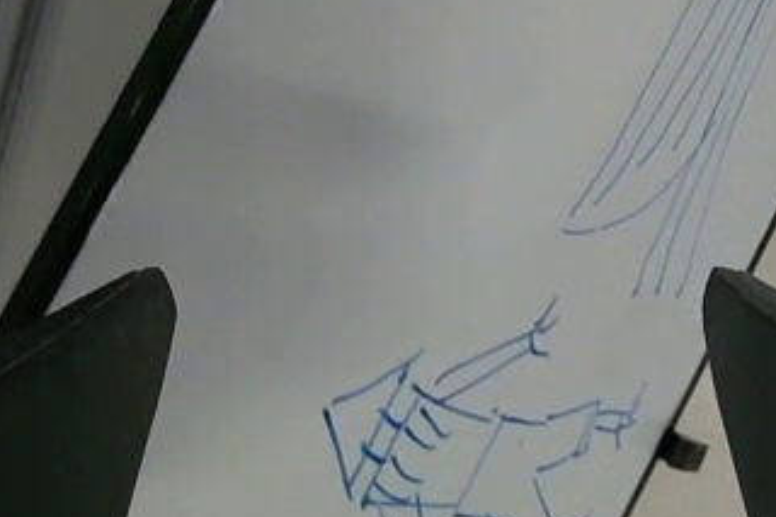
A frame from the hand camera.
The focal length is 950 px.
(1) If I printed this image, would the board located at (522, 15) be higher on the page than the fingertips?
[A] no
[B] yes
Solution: [B] yes
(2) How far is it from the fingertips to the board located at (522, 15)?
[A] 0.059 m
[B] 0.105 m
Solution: [B] 0.105 m
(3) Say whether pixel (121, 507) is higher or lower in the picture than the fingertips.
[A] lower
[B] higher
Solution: [A] lower
